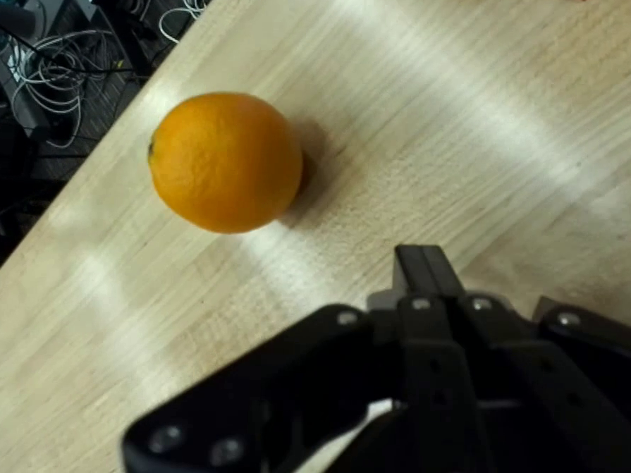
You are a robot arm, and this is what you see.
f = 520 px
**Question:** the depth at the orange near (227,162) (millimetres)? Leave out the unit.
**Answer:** 174

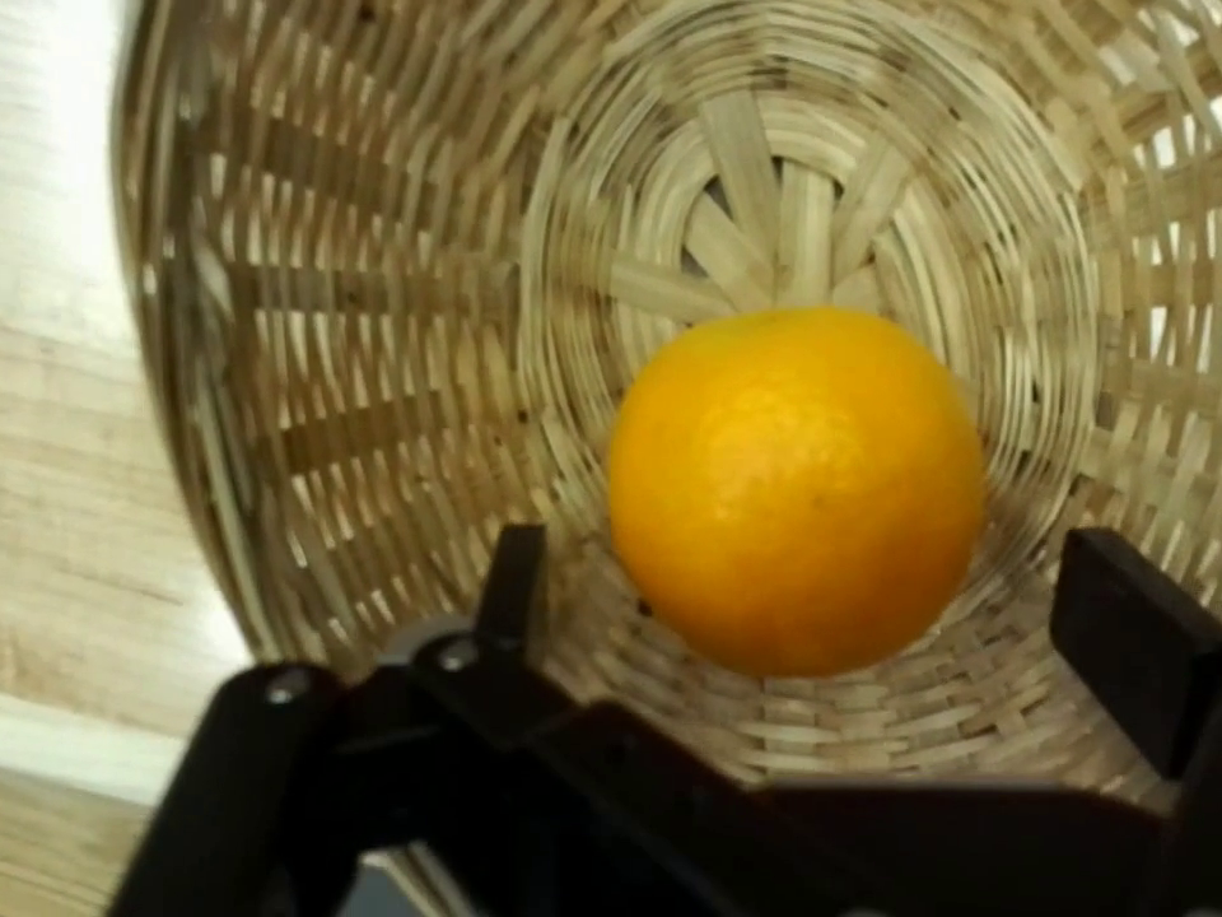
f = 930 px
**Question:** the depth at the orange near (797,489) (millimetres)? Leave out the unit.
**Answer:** 118

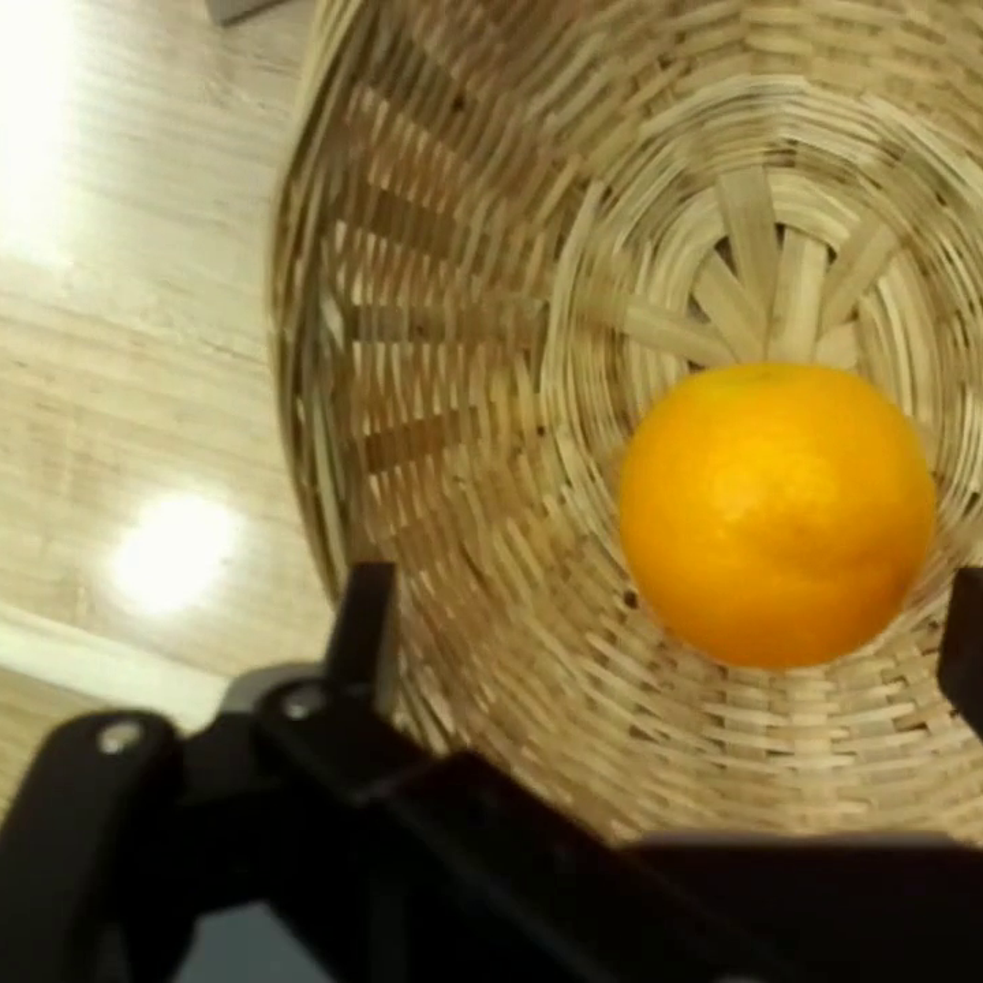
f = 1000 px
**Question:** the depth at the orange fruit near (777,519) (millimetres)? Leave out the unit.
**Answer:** 161

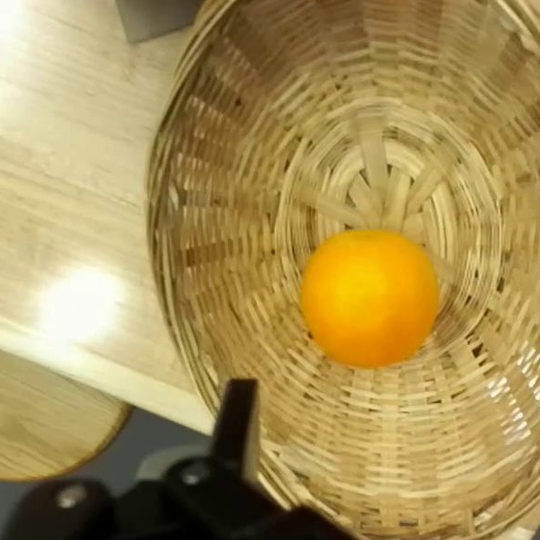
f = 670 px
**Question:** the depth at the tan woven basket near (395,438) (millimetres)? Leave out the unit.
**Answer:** 297

